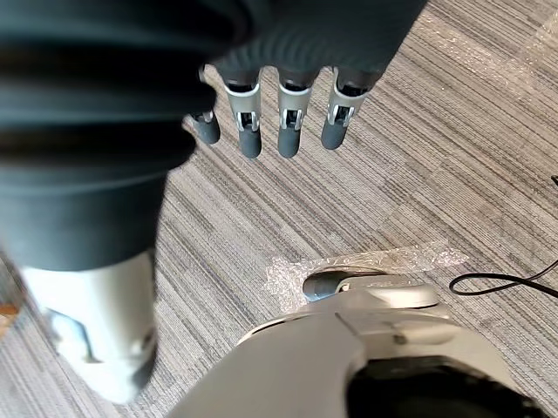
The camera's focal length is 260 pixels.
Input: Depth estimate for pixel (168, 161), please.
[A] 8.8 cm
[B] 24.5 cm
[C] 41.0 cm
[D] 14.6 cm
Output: A
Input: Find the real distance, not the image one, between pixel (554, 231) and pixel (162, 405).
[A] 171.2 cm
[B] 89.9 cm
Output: B
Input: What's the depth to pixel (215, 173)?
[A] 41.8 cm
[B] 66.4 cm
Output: B
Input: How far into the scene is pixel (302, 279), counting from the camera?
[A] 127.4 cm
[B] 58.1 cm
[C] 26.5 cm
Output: B
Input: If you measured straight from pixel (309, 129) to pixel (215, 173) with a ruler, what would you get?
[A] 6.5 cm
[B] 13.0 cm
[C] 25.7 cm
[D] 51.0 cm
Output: C
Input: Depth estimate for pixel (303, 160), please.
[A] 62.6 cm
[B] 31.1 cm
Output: A
